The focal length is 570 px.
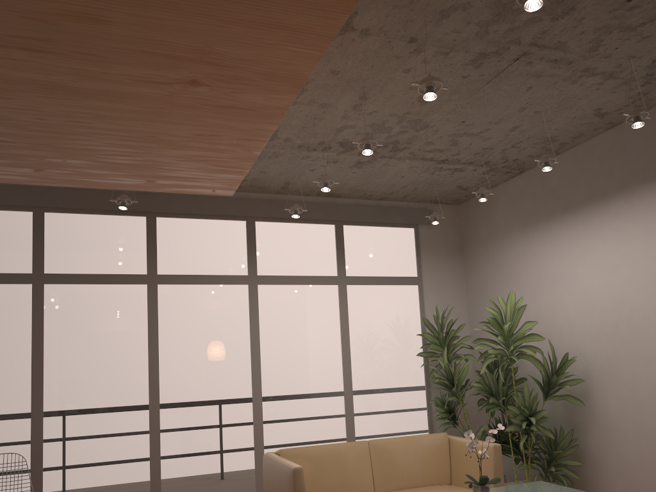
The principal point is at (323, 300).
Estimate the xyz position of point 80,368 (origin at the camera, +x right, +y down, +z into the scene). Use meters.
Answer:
(-2.28, 0.63, 5.30)

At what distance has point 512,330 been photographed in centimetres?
512

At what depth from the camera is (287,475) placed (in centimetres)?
410

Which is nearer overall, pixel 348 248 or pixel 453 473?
pixel 453 473

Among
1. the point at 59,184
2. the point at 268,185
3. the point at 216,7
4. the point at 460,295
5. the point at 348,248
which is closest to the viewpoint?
the point at 216,7

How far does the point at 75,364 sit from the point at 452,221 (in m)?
4.53

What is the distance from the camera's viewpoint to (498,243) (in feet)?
20.7

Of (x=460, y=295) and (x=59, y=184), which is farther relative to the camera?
(x=460, y=295)

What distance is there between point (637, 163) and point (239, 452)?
14.6ft

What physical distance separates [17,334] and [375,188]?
3828 mm

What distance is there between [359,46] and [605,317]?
3195 mm

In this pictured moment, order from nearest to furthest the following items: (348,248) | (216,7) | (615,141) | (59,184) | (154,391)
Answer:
(216,7) → (59,184) → (615,141) → (154,391) → (348,248)

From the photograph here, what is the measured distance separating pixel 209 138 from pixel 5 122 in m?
0.88

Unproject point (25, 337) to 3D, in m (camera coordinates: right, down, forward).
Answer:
(-2.73, 0.33, 5.17)

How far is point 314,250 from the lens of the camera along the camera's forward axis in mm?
6268

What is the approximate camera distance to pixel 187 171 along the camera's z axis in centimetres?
318

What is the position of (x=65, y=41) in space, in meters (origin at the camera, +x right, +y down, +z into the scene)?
(-0.87, -0.87, 1.90)

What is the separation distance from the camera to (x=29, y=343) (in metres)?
5.18

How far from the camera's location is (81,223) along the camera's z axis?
5.46 meters

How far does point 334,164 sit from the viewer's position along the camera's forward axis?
5.39m

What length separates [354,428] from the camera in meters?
6.16

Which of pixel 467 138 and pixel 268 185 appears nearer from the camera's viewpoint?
pixel 467 138

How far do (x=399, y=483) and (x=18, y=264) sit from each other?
157 inches
